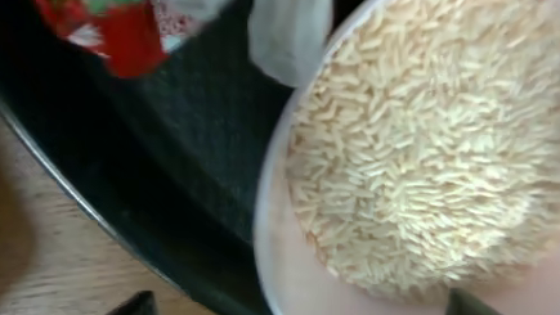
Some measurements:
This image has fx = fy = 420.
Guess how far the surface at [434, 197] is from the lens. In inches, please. Its depth is about 5.2 inches.
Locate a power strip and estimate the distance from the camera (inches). No power strip in view, so I can't say.
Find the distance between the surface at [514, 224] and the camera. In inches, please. Its depth is about 5.4 inches.
